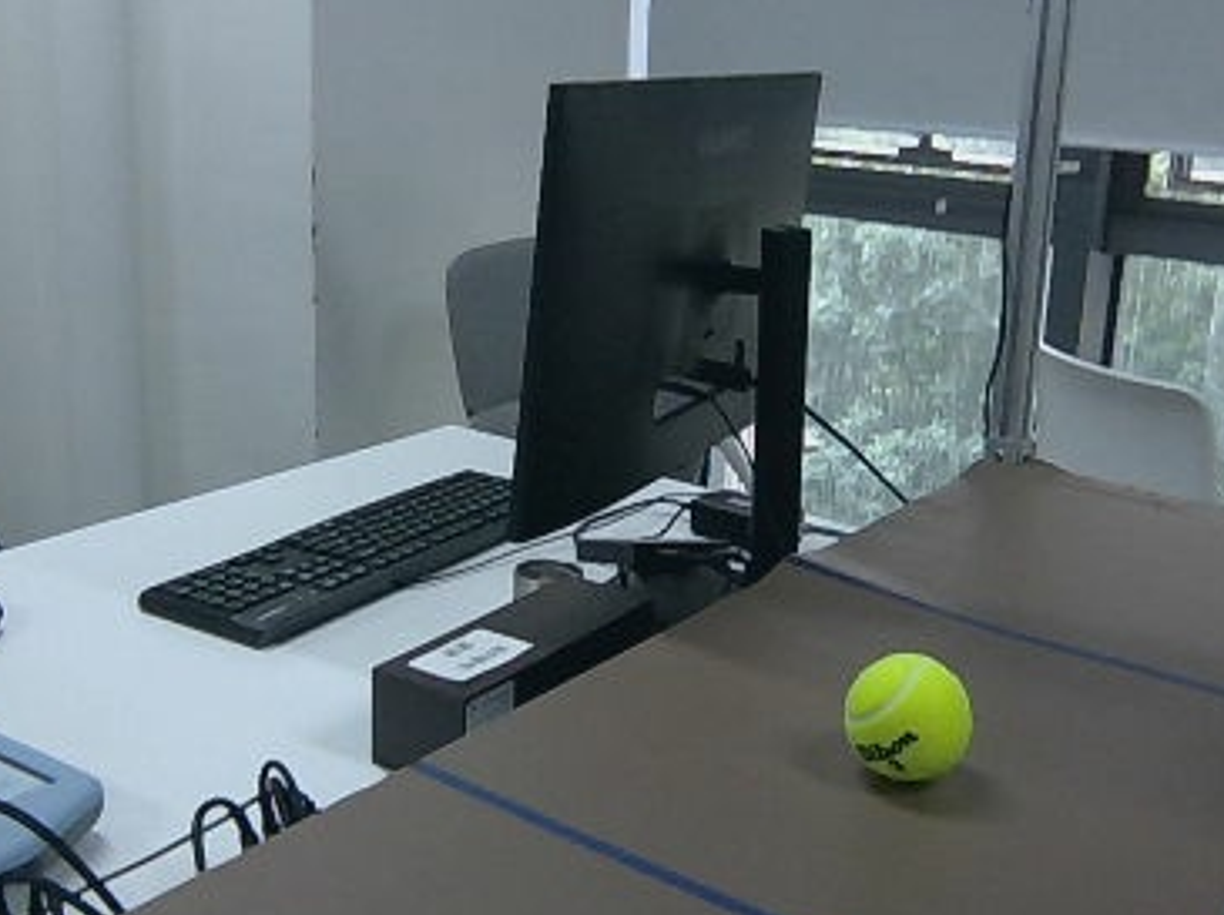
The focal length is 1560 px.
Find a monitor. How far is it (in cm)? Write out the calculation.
Location: (662, 350)
Endpoints: (656, 478), (677, 80)
Span in the image = √((677 - 656)² + (478 - 80)²) = 399 px
True span ≈ 31.4 cm
Distance from the camera = focal length × true span / span in the image = 1560 × 31.4 / 399 = 122.8 cm
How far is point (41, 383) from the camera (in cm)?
262.7
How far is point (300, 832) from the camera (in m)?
0.764
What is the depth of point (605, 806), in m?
0.804
